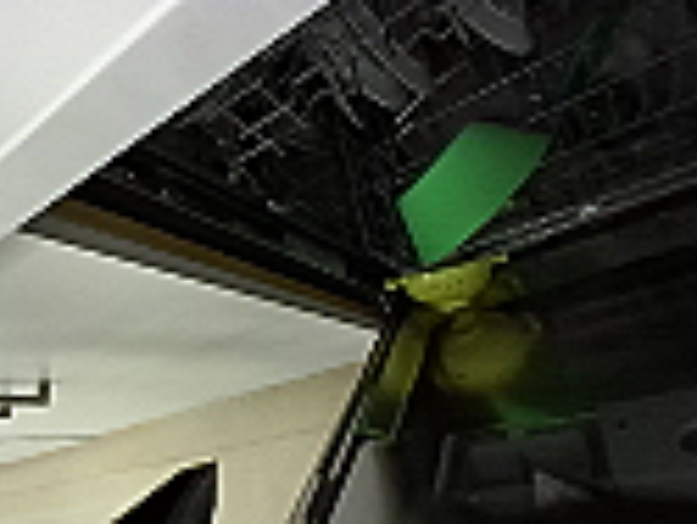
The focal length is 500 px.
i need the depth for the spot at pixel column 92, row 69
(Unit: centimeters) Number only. 17.9
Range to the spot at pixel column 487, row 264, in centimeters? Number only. 68.3
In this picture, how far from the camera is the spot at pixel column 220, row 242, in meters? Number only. 0.534
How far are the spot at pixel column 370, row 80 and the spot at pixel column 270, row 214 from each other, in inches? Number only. 8.1
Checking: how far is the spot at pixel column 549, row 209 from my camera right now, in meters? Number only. 0.684
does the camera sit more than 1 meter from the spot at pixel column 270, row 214 No
